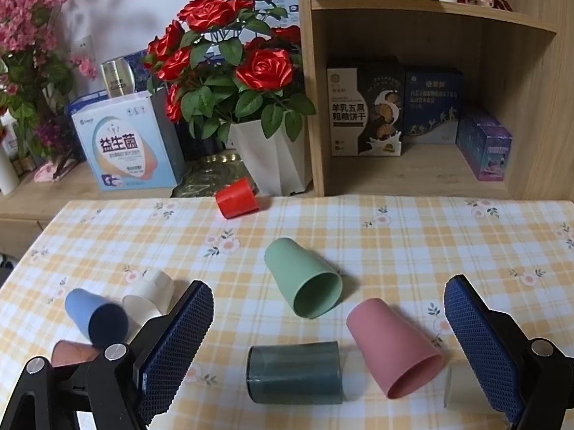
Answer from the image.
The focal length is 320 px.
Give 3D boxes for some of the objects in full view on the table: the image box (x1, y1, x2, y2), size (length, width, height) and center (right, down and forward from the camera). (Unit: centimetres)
- dark green cup: [246, 341, 344, 405]; [8.9, 5.0, 6.8]; [0.6, 17.0, 29.5] cm
- pink cup: [347, 298, 445, 399]; [10.8, 7.2, 7.1]; [10.1, 14.6, 30.4] cm
- light green cup: [264, 238, 343, 319]; [8.8, 7.8, 7.0]; [2.0, 7.6, 41.2] cm

